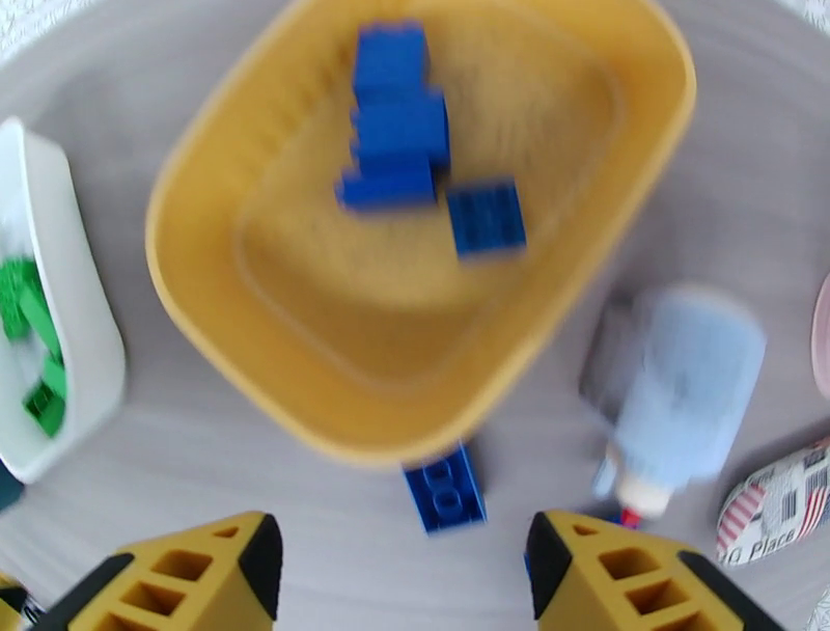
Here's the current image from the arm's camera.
aim check on the yellow tray at (197, 301), tolerance 2 in
Write 1 for yes and 0 for no.
0
hmm, the bottle... left of my hand or right? Use a full sentence.
Relative to the gripper, the bottle is on the right.
For alignment with the white tray at (84, 344), is a rightward move of the end effector required? Write 1 for yes and 0 for no.
0
